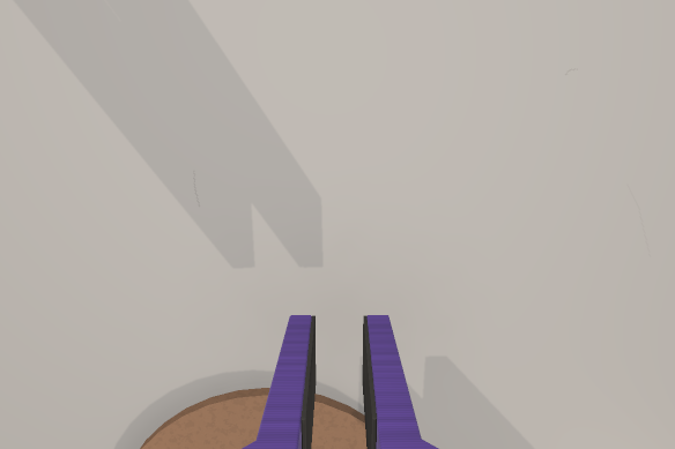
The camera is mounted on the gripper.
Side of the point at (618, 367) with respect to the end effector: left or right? Right, that's it.
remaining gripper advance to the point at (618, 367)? 1.8 cm from the fingertips.
